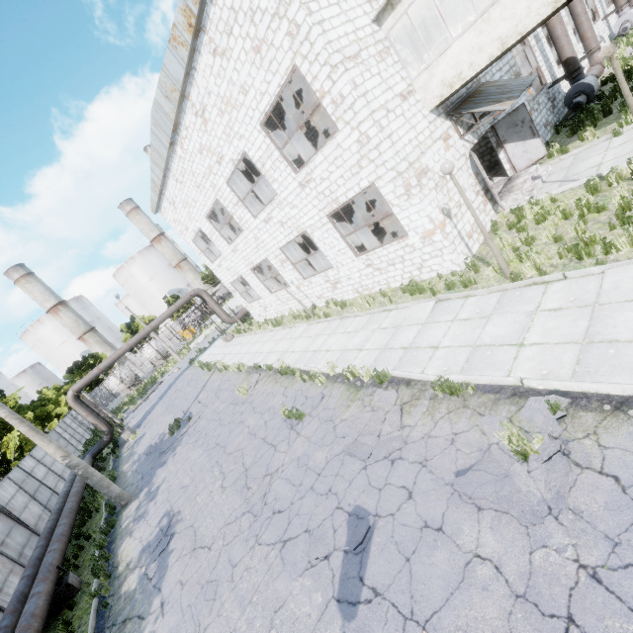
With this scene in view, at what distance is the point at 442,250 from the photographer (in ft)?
33.9

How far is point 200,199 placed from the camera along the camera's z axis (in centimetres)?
1794

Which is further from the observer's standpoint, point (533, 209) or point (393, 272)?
point (393, 272)

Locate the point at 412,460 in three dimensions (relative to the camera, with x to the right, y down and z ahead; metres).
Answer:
(1.78, 2.66, 5.84)

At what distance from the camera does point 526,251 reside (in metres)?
8.16

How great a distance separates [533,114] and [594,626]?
59.1 feet

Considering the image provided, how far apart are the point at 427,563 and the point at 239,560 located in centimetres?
430

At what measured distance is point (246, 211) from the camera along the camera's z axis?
1584 cm

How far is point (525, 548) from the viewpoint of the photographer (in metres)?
3.82

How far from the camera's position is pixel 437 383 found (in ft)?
21.3

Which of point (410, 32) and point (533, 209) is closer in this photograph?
point (533, 209)

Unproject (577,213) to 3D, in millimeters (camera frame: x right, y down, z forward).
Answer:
(6851, -2717, 8320)

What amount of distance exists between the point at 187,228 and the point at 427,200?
57.6 feet

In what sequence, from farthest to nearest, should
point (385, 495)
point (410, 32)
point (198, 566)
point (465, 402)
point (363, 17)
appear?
point (410, 32)
point (363, 17)
point (198, 566)
point (465, 402)
point (385, 495)

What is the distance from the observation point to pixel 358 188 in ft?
35.1

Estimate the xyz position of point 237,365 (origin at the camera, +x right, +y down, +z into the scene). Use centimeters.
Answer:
(-464, 289, 1867)

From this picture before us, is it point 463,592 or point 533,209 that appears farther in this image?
point 533,209

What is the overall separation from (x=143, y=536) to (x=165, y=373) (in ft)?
103

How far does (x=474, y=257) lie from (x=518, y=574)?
889 centimetres

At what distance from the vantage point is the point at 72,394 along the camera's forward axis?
2164 cm

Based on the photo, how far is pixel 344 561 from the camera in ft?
17.0

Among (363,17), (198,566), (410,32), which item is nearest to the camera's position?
(198,566)

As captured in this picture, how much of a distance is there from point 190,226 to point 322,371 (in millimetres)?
15646
